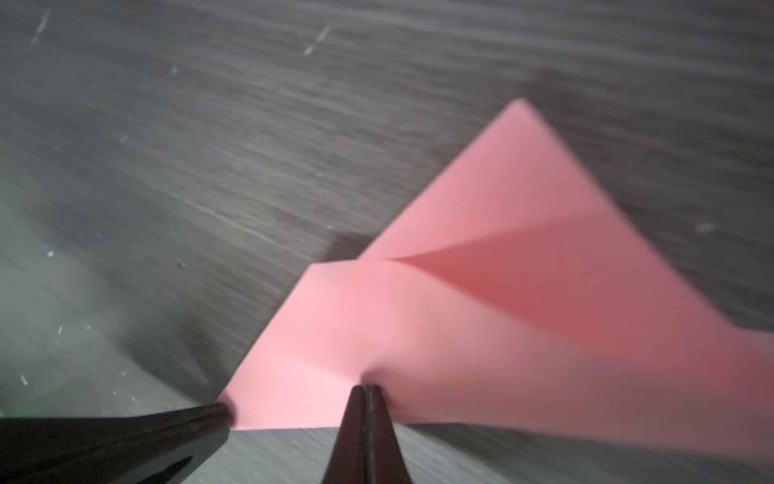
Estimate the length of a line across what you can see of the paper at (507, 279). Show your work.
Real size ≈ 8.2 cm
Endpoints: (499, 427), (518, 101)
Apparent size = √((518 − 499)² + (427 − 101)²) = 327 px
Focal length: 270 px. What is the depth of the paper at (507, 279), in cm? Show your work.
Distance from the camera = focal length × real size / apparent size = 270 × 8.2 / 327 = 6.8 cm
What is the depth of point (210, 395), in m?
0.134
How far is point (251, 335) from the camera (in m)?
0.111
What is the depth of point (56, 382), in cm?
21.1
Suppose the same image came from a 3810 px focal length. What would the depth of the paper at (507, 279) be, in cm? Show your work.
Distance from the camera = focal length × real size / apparent size = 3810 × 8.2 / 327 = 95.5 cm
